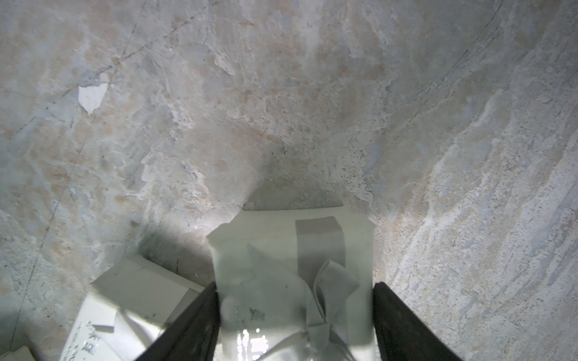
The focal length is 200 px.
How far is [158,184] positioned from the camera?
135 mm

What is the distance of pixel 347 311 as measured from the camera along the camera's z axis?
0.282 ft

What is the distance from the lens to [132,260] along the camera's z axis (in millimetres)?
128

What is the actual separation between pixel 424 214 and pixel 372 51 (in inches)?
4.25

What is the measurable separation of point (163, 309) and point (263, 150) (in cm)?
10.2

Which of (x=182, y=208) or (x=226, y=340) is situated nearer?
(x=226, y=340)

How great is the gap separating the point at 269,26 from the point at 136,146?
11.1 cm

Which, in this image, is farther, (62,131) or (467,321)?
(467,321)

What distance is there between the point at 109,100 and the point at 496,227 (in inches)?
10.79

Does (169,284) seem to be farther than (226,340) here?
Yes

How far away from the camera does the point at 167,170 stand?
5.29 inches

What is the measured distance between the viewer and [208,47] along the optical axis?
0.13 meters

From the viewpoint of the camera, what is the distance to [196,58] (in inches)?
4.97

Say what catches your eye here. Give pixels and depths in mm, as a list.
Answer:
- lid [290, 237]: 86 mm

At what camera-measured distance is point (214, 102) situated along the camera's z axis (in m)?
0.13

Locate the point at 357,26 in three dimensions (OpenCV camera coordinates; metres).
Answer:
(0.040, -0.088, 0.126)

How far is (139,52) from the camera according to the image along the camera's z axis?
4.92 inches

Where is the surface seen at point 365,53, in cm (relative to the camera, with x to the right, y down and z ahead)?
(4.5, -7.4, 12.8)
